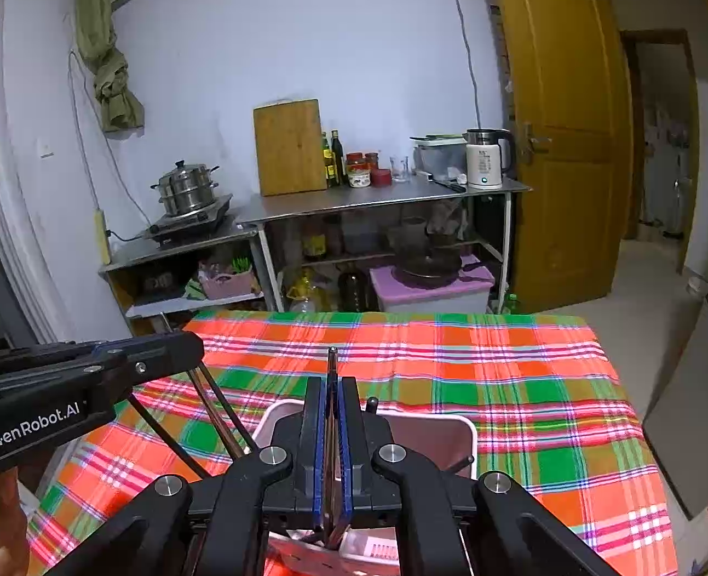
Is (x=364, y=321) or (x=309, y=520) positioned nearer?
(x=309, y=520)

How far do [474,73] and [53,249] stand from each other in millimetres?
2052

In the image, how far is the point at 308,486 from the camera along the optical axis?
0.224ft

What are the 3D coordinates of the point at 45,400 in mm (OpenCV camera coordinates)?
(-79, 28, 55)

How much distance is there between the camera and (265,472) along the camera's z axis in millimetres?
68

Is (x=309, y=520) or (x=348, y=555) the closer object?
(x=309, y=520)

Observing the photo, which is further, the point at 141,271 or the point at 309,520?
the point at 141,271

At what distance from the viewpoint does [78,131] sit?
3.209ft

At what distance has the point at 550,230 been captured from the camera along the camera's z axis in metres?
1.437

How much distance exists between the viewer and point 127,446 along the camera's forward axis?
1.120 feet

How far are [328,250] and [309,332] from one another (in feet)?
3.600

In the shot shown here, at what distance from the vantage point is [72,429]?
0.061 meters

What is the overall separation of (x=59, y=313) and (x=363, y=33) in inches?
71.05

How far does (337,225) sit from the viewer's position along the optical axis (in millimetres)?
1588

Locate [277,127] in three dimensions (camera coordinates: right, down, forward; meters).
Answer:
(-0.346, -0.755, 1.428)

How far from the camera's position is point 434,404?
372 mm

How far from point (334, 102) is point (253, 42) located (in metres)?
0.515
